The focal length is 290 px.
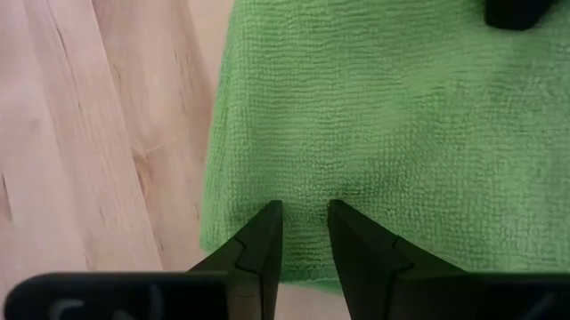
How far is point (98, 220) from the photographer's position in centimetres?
14.6

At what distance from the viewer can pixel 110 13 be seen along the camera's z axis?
14.7cm

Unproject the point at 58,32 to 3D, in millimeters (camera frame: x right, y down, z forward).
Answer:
(-123, -71, 157)

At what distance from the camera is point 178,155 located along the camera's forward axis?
0.133 meters

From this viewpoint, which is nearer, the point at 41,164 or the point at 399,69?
the point at 399,69

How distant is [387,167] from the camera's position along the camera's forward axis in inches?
4.04

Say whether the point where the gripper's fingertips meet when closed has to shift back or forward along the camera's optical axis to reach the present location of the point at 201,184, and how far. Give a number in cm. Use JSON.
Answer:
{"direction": "forward", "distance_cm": 2.0}

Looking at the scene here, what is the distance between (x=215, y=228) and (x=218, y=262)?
2.20 inches

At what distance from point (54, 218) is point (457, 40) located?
205 millimetres

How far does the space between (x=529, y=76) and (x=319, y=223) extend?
8.5 cm

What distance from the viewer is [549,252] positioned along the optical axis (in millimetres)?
91

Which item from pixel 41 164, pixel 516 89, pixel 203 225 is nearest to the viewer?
pixel 516 89

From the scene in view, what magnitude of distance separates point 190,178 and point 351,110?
76mm

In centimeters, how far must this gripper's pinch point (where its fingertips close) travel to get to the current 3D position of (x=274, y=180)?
1.8

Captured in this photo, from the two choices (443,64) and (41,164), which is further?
(41,164)

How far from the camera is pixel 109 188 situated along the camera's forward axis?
14.4 centimetres

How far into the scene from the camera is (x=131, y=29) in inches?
5.61

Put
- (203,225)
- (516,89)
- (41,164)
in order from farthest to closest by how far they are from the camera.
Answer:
1. (41,164)
2. (203,225)
3. (516,89)

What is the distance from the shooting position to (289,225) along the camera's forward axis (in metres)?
0.109

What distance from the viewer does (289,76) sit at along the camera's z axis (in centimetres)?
10.9

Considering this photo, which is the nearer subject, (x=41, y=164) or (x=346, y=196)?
(x=346, y=196)

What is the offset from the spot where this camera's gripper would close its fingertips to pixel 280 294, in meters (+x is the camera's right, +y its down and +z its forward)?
(-0.012, 0.036, 0.009)

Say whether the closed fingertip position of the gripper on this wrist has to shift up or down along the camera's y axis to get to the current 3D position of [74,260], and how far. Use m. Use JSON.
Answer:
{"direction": "down", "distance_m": 0.033}

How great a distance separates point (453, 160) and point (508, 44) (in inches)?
1.64

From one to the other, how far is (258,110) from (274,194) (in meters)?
0.033

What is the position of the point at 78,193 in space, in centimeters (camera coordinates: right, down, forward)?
(-10.7, 1.6, 15.0)

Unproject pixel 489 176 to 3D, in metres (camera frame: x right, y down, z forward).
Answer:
(0.070, 0.005, 0.096)
